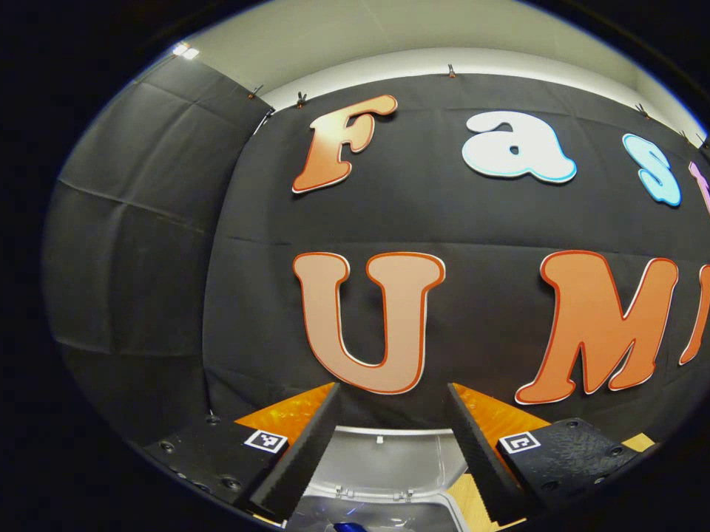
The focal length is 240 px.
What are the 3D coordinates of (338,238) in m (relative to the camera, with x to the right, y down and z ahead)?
(-0.037, -0.068, 0.511)

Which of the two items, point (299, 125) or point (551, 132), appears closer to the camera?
point (551, 132)

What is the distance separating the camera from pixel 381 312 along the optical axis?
444mm

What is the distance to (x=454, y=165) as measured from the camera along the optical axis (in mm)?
425

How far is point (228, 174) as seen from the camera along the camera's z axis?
675mm

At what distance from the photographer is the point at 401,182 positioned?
472 millimetres

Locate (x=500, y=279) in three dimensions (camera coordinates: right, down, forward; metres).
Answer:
(0.245, 0.026, 0.346)

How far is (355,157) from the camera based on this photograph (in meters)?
0.541

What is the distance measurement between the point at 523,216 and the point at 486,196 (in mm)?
85

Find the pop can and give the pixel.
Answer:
[347, 527]

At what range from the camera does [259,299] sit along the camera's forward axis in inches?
22.64

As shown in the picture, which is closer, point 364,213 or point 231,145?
point 364,213

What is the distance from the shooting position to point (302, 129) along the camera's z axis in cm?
68.3

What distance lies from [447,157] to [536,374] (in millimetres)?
534

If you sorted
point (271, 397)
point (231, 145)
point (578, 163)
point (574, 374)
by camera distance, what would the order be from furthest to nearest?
point (231, 145) → point (271, 397) → point (578, 163) → point (574, 374)

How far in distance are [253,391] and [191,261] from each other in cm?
45.4

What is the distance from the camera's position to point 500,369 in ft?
1.061

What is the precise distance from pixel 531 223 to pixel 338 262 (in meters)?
0.392
